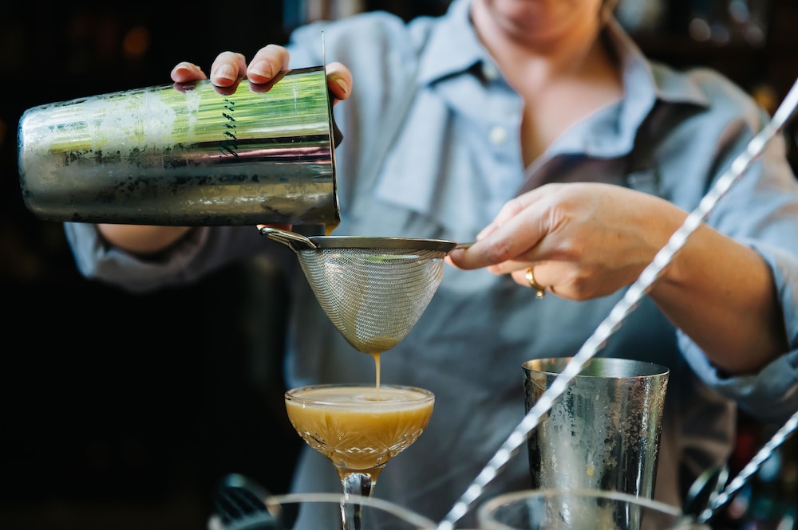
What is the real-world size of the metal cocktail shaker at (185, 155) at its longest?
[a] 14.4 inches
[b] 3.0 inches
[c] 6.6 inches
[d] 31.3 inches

c

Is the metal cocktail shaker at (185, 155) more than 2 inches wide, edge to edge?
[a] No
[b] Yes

b

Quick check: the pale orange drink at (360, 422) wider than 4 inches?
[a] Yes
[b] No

b

